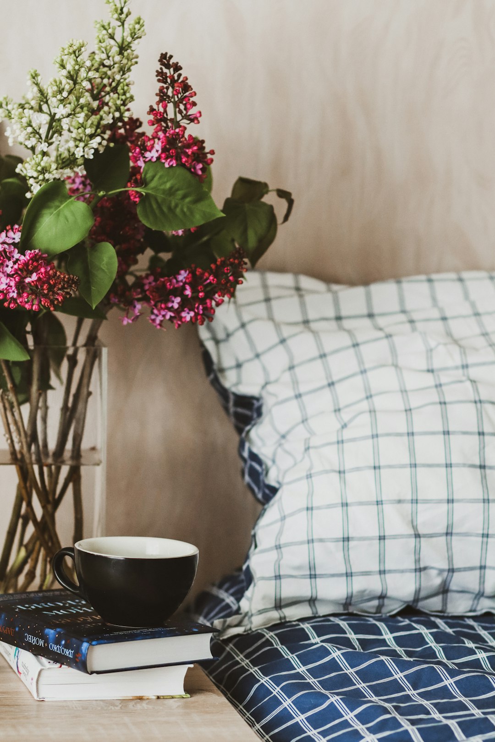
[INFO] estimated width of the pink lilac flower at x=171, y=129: 8.0 cm
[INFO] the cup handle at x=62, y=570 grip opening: 2.3 cm
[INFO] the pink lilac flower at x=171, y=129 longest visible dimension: 17.3 cm
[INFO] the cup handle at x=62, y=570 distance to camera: 98.4 cm
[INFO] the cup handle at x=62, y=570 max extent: 4.5 cm
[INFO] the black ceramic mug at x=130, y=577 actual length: 12.4 cm
